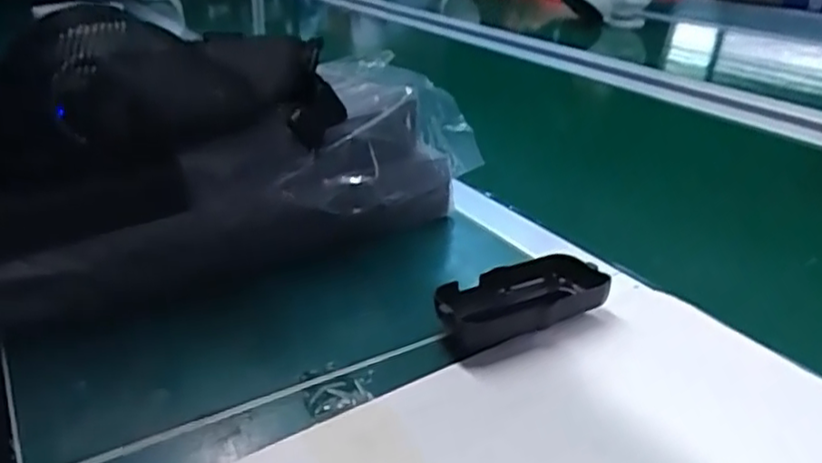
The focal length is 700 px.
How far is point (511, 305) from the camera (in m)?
0.430
